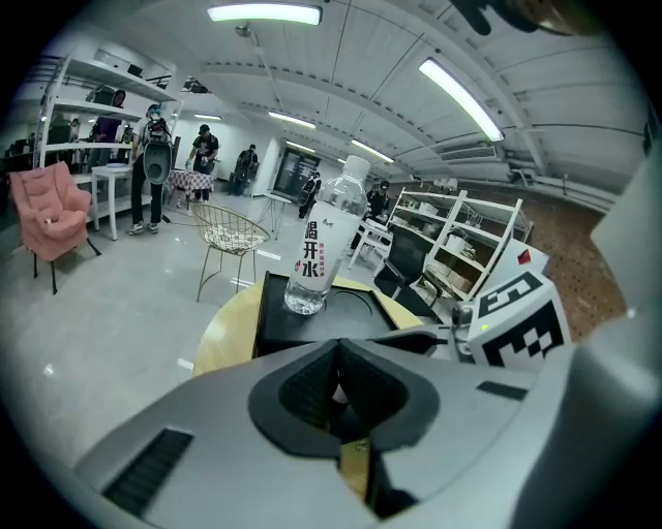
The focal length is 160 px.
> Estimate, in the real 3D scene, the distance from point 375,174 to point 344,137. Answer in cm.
About 162.2 cm, straight-line.
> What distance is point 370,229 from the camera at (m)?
Point 370,229 sits about 2.407 m away.
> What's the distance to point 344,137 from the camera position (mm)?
3820 mm or so.
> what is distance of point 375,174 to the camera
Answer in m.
Maybe 4.833 m.
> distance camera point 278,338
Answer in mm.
It's about 177 mm away.
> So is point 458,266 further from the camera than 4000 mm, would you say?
no
